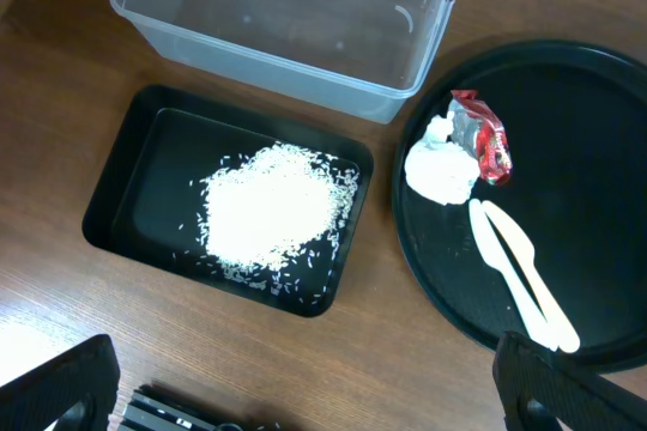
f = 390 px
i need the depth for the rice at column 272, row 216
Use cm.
43.0
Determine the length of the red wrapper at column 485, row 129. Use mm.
101
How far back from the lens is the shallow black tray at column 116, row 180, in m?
0.425
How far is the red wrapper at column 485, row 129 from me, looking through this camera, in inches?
15.6
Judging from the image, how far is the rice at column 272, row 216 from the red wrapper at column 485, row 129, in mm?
240
